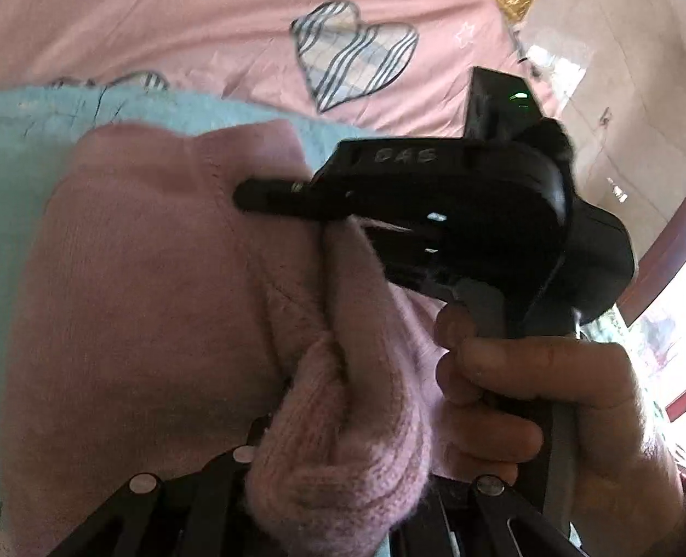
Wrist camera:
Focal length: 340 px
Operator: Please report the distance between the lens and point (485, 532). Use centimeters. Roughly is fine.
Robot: 5 cm
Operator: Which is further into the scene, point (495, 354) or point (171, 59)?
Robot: point (171, 59)
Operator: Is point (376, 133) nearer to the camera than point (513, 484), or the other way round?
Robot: point (513, 484)
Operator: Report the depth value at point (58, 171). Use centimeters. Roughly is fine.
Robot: 18 cm
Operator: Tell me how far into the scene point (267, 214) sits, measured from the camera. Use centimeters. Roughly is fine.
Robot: 14 cm
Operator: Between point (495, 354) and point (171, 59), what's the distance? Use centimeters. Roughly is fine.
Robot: 42 cm
